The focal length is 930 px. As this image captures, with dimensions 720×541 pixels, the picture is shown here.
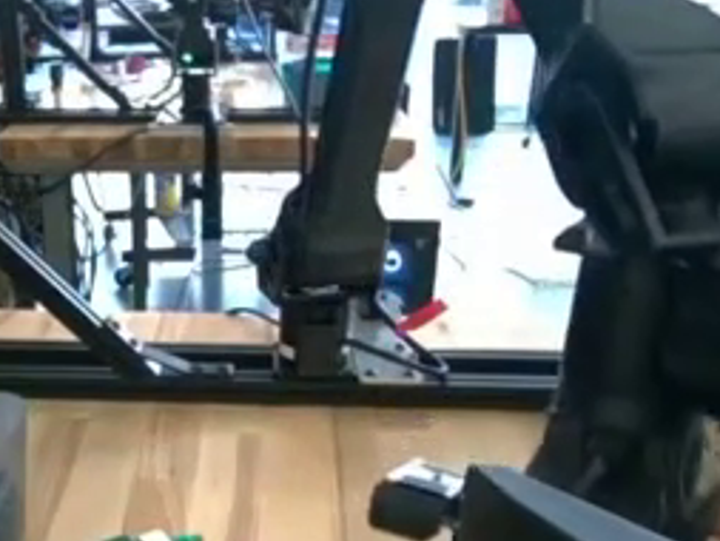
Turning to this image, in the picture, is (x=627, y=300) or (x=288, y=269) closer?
(x=627, y=300)

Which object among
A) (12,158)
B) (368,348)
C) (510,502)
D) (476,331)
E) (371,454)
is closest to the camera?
(510,502)

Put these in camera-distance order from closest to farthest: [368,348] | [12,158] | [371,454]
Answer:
[371,454]
[368,348]
[12,158]

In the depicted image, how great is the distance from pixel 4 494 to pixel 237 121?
1.67m

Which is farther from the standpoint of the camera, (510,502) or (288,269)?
(288,269)

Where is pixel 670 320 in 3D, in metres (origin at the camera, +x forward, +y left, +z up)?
(0.340, -0.102, -0.018)

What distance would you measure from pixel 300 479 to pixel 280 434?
0.07 meters

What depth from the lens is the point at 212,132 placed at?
165.6 cm

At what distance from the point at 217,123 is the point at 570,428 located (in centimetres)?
138.2

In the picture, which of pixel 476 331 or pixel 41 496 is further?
pixel 476 331

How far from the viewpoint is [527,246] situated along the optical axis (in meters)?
3.67

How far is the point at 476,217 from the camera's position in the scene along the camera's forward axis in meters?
3.90

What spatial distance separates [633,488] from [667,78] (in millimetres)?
145

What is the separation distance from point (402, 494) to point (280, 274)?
339mm

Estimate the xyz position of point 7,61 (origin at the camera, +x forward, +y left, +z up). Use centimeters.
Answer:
(178.0, 69.6, 41.8)

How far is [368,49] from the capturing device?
58.6 cm

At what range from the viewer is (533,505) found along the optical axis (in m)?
0.10

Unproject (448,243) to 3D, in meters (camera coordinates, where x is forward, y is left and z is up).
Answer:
(3.663, -0.312, 0.096)

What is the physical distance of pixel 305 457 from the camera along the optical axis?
664 mm

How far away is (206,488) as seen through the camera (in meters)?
0.61

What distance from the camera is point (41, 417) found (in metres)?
0.69

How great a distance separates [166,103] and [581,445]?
1571 mm

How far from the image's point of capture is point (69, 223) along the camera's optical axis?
1.77 m
